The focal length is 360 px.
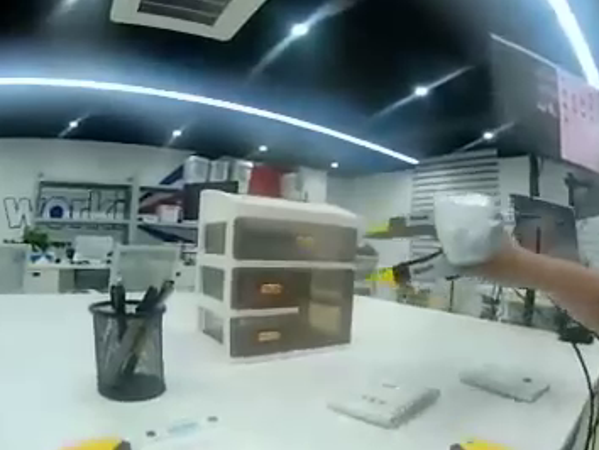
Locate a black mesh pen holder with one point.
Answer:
[129, 351]

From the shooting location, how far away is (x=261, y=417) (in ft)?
1.019

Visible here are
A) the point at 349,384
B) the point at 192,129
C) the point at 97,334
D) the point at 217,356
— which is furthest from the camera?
the point at 192,129

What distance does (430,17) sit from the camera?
242.7 centimetres

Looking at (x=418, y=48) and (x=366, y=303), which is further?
(x=418, y=48)

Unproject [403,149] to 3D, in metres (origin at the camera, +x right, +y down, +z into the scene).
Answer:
(1.645, -1.230, 5.452)

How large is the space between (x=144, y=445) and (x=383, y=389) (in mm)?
265

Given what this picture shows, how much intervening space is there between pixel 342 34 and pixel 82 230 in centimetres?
419.5

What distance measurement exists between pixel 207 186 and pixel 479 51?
286.7cm

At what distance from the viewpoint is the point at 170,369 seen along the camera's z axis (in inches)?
16.55

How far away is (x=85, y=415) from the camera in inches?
10.22

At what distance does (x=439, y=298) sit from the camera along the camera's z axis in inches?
185.48

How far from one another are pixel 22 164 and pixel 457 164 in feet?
21.656

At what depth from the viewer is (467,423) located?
29.1 cm

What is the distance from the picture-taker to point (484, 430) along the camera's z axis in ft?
0.893

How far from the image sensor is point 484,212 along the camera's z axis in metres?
0.340

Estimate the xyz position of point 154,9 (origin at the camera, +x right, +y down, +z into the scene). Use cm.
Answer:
(-94.2, -150.0, 195.3)

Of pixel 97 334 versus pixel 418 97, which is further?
pixel 418 97
